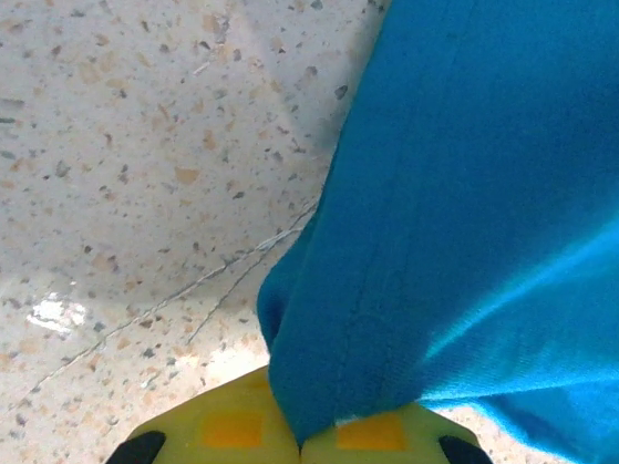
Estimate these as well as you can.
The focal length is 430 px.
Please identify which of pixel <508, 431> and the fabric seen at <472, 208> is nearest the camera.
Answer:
the fabric seen at <472, 208>
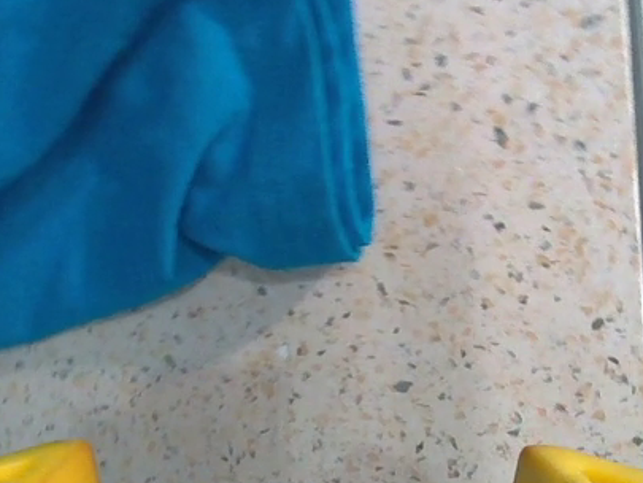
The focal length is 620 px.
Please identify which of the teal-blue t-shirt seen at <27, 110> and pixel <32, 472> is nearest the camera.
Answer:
pixel <32, 472>
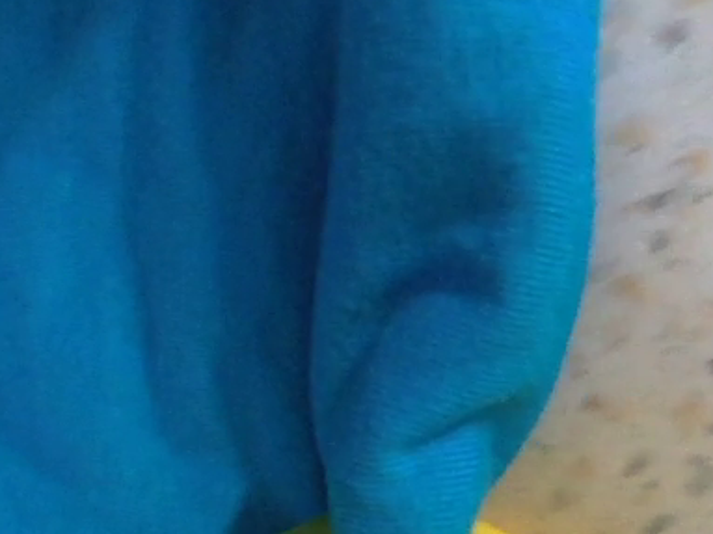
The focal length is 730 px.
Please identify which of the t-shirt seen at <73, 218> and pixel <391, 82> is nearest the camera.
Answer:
pixel <391, 82>
